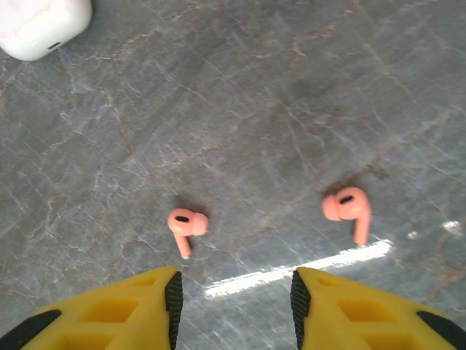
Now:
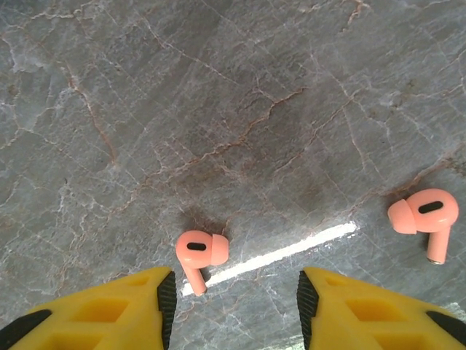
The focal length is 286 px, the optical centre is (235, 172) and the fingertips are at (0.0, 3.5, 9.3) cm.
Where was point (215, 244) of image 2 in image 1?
[196, 219]
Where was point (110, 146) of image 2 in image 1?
[129, 146]
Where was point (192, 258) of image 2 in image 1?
[179, 228]
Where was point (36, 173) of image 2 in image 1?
[81, 162]
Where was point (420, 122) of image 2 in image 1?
[345, 137]
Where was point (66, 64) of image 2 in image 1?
[105, 89]
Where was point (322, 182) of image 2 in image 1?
[275, 179]
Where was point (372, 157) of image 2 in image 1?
[311, 162]
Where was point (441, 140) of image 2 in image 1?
[362, 151]
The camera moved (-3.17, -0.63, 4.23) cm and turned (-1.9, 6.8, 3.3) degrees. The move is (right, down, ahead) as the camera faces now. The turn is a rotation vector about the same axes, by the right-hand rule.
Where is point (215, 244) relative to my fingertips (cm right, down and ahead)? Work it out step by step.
In image 1: (196, 219)
Lens distortion: small
Without the rotation = (196, 219) rotated by (1.9, -6.8, -3.3) degrees = (164, 213)
Disparity in x = 164 - 215 = -51 px
Pixels from centre = 164 - 235 = -71 px
Depth = (focal length × move right - pixels from centre × move ahead) / disparity = (286 × (-3.17) - (-71) × 4.23) / (-51) = (-906.62 - (-300.33)) / (-51) = -606.29 / (-51) = 11.9 cm
Right of the camera = (x - centre x) × depth / focal length = (215 - 235) × 11.9 / 286 = -0.8 cm
Down from the camera = (y - centre y) × depth / focal length = (244 - 172) × 11.9 / 286 = 3.0 cm
From the fingertips = (right, down, depth) - fingertips = (-0.8, 3.0, 11.9) - (0.0, 3.5, 9.3) = (-0.8, -0.5, 2.6) cm
If I closed now, would that point be between the fingertips? no
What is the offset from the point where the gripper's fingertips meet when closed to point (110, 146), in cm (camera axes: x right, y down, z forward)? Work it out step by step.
In image 1: (129, 146)
Lens distortion: small
Without the rotation = (129, 146) rotated by (1.9, -6.8, -3.3) degrees = (86, 142)
Disparity in x = 86 - 110 = -24 px
Pixels from centre = 86 - 235 = -149 px
Depth = (focal length × move right - pixels from centre × move ahead) / disparity = (286 × (-3.17) - (-149) × 4.23) / (-24) = (-906.62 - (-630.27)) / (-24) = -276.35 / (-24) = 11.5 cm
Right of the camera = (x - centre x) × depth / focal length = (110 - 235) × 11.5 / 286 = -5.0 cm
Down from the camera = (y - centre y) × depth / focal length = (146 - 172) × 11.5 / 286 = -1.0 cm
From the fingertips = (right, down, depth) - fingertips = (-5.0, -1.0, 11.5) - (0.0, 3.5, 9.3) = (-5.0, -4.5, 2.2) cm
If I closed now, would that point be between the fingertips? no
